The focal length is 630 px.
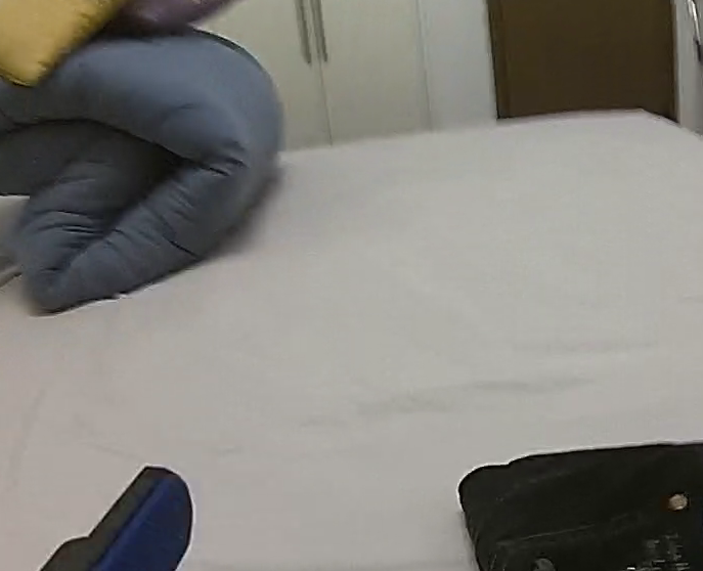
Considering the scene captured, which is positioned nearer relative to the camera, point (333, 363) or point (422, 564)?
point (422, 564)

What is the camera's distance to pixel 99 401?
77.0 cm

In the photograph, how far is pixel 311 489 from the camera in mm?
555

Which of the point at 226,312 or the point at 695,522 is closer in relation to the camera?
the point at 695,522

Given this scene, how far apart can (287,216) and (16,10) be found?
2.529 feet

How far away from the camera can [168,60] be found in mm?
1197

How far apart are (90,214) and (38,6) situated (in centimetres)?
46.6

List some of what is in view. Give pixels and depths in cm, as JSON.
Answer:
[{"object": "bed", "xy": [551, 275], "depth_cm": 83.3}]

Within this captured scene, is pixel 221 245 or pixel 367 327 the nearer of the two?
pixel 367 327

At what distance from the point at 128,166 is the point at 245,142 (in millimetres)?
246

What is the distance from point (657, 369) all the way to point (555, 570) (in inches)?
11.96

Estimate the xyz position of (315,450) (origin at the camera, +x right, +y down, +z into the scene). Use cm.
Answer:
(-3.8, 16.4, 60.9)

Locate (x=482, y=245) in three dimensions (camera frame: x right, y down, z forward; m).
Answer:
(0.209, -0.065, 0.984)

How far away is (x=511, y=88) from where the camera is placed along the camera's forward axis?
3.516 metres

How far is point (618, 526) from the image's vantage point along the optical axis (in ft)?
1.282

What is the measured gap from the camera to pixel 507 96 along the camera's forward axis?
354.1 centimetres

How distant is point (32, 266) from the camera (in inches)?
45.15

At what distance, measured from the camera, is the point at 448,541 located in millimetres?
464
